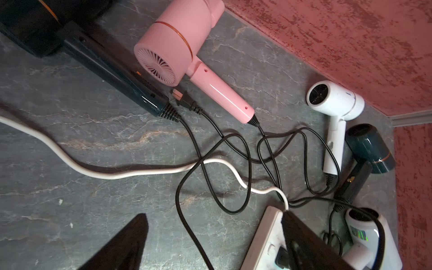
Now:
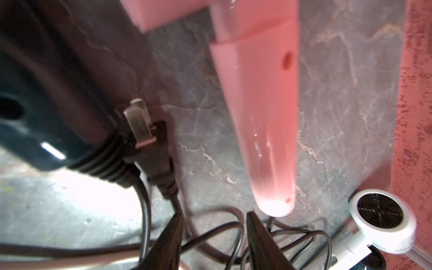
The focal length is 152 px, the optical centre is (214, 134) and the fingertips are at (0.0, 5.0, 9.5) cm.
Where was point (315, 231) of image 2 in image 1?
[298, 129]
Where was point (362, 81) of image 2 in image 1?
[246, 50]
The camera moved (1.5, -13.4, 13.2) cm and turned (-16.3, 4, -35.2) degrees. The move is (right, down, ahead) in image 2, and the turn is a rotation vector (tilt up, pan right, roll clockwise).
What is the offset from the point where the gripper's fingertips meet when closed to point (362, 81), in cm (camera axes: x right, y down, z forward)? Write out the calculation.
In image 1: (246, 50)
Lens distortion: small, but non-square pixels can throw off triangulation
Depth ≈ 14.6 cm
Right of the camera ≈ 14.3 cm
Down from the camera ≈ -4.7 cm
From the fingertips = (right, down, depth) − fingertips = (14.3, -4.7, 14.6) − (0.0, 5.0, 9.5) = (14.3, -9.7, 5.1) cm
Between the fingers? no
